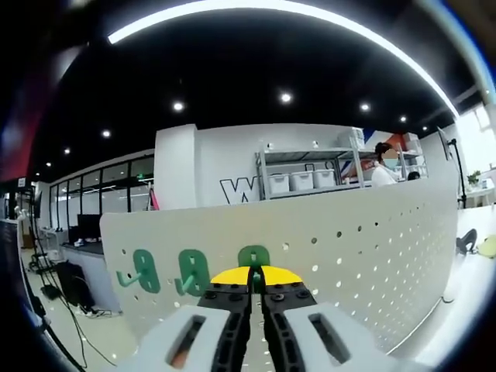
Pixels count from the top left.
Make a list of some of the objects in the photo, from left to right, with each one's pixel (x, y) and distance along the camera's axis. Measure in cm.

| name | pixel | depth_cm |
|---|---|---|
| grey metal shelf | [277, 157] | 232.9 |
| white storage bin | [278, 184] | 207.4 |
| white storage bin | [301, 180] | 208.9 |
| white storage bin | [325, 178] | 208.7 |
| white storage bin | [353, 136] | 228.6 |
| grey metal shelf | [363, 154] | 235.1 |

